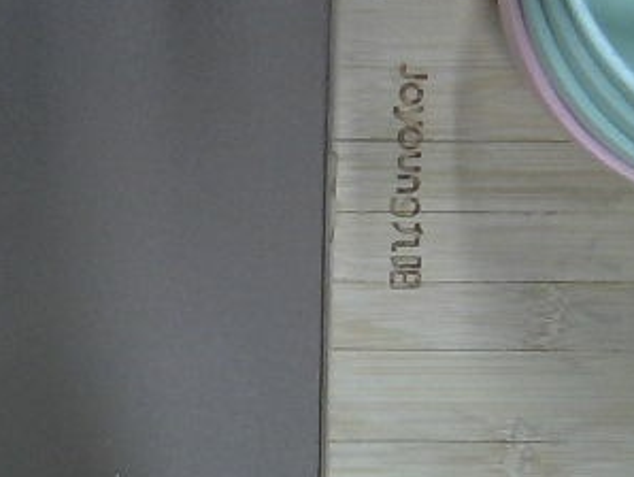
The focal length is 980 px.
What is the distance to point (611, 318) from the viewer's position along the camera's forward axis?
1.098 feet

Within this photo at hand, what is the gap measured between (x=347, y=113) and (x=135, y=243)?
0.08 meters

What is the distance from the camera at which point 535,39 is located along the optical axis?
0.840 ft

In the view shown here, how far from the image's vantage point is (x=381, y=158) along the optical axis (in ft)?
1.06

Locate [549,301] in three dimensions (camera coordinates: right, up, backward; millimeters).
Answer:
(75, -21, -332)

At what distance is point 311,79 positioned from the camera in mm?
332

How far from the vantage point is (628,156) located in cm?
25.6

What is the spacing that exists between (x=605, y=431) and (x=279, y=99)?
0.504 feet

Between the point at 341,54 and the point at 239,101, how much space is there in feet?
0.12

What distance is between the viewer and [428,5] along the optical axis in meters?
0.32

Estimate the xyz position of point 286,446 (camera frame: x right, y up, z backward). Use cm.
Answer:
(-1.0, -7.2, -33.8)

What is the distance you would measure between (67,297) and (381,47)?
131mm

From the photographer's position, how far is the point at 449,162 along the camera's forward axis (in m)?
0.33

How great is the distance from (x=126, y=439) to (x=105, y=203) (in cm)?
8.2

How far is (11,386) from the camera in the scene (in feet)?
1.07

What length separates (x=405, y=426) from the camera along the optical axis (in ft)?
1.08

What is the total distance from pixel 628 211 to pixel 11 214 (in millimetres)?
201

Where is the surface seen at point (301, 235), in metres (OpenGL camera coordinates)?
(-0.006, 0.001, -0.334)
